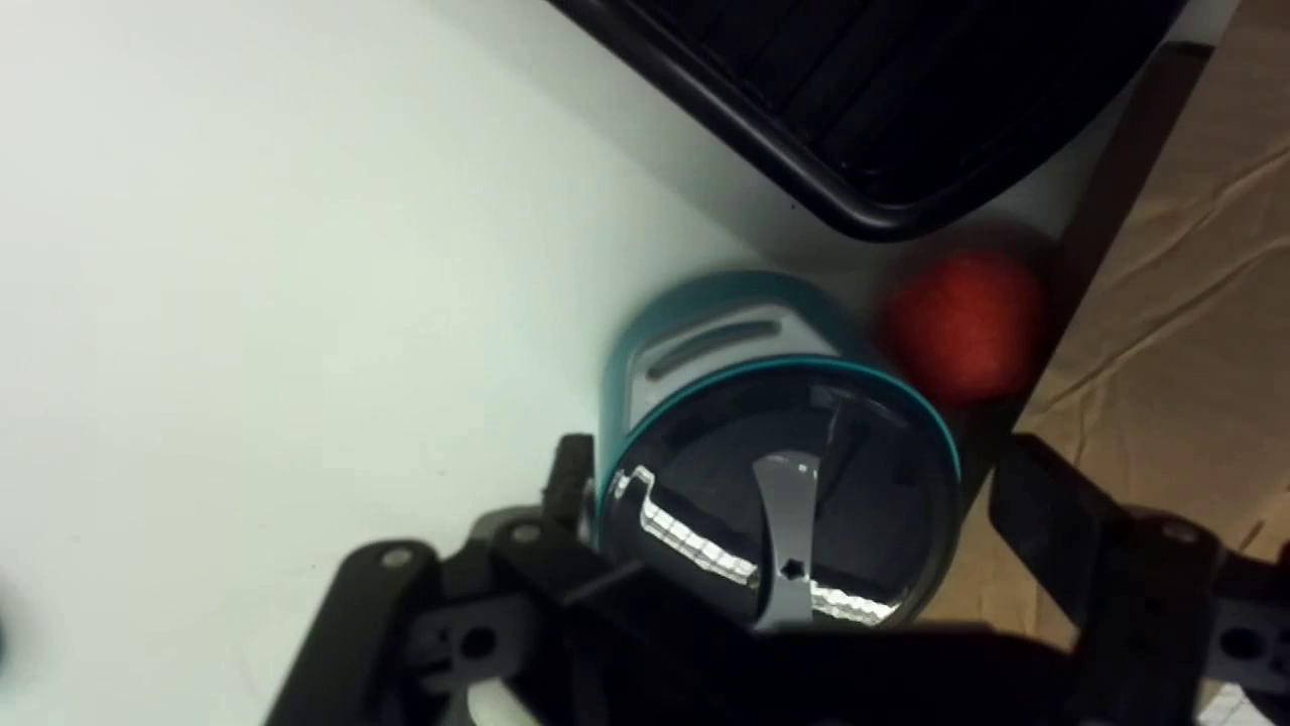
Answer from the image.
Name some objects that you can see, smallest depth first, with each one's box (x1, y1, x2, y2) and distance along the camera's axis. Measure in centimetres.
brown cardboard box: [926, 0, 1290, 643]; 19.2 cm
red ball: [882, 251, 1047, 407]; 24.8 cm
black tray: [549, 0, 1185, 241]; 25.1 cm

